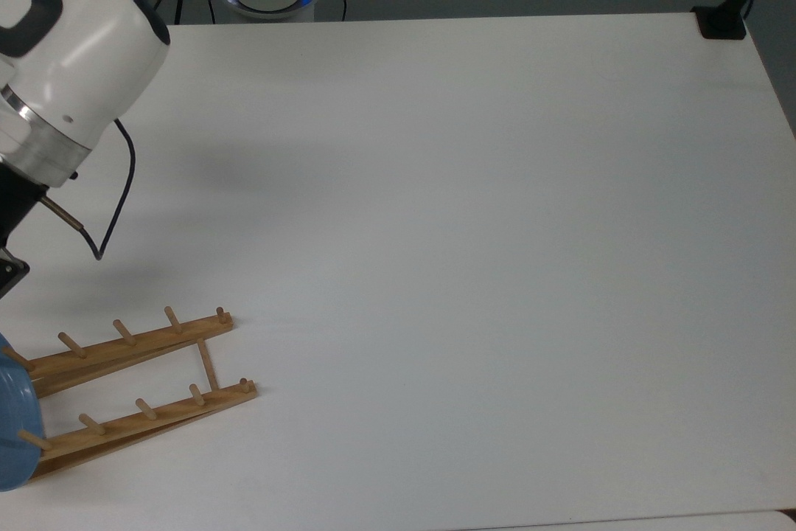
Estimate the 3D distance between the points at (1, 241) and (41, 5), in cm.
20.8
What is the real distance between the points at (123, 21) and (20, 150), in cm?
13.6
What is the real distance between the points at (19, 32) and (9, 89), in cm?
4.8
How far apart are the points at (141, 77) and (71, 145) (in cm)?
8.4
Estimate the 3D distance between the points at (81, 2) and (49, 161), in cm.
13.3
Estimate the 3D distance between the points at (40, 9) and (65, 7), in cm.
2.0
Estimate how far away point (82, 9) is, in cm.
53.9
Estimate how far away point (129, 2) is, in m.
0.538
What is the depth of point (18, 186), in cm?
56.1
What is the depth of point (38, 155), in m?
0.551
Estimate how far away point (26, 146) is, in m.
0.544
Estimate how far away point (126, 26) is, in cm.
53.9
